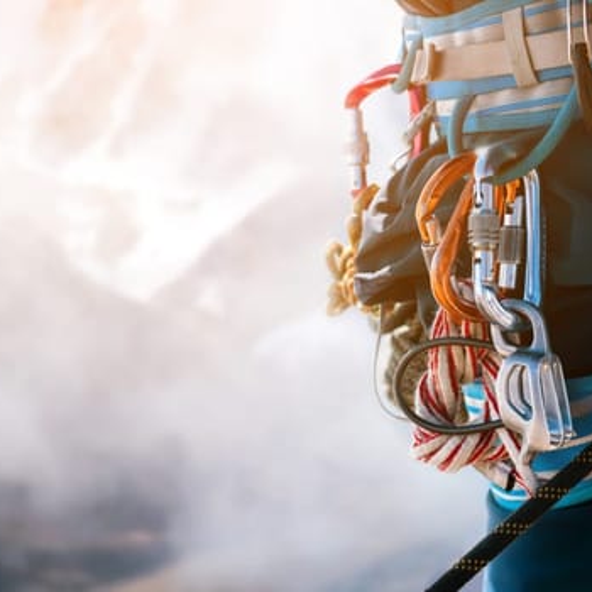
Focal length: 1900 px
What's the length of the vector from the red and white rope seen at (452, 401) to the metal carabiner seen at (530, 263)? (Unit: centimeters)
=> About 11.9 centimeters.
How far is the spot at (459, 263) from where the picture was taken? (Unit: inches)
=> About 45.8 inches.
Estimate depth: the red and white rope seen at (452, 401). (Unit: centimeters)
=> About 118.5 centimeters.
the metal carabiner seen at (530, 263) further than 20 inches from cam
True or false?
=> True.
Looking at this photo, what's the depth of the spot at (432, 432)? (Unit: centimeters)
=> About 118.0 centimeters.
